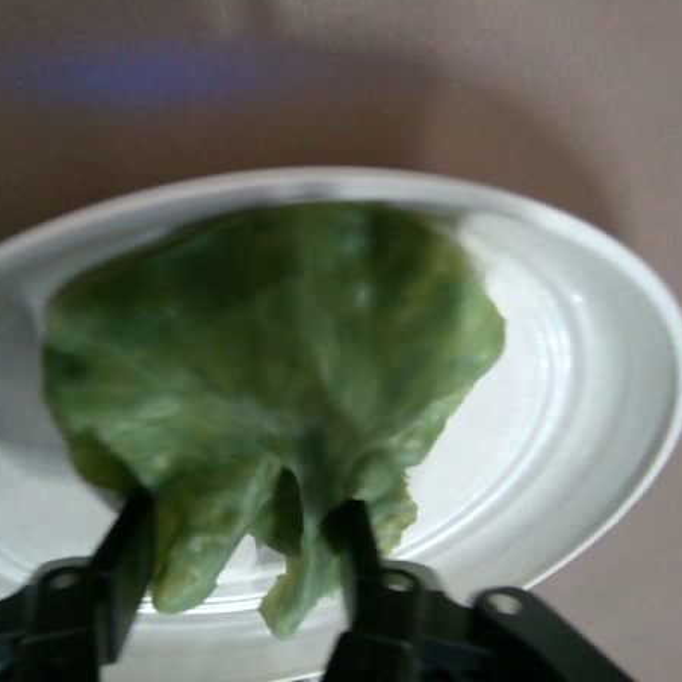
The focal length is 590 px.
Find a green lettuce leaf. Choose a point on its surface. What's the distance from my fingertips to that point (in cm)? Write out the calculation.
Where the fingertips would meet: pixel (247, 547), depth ≈ 16.4 cm
Green lettuce leaf: pixel (260, 365), depth ≈ 11.7 cm
Ahead = object depth − fingertip depth = 11.7 − 16.4 = -4.7 cm
Right of the fingertips ≈ 0.6 cm
Down from the fingertips ≈ -5.4 cm
Distance = √(ahead² + right² + down²) = √((-4.7)² + 0.6² + (-5.4)²) = 7.2 cm
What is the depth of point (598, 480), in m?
0.182
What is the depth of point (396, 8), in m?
0.089
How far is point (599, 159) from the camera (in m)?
0.115
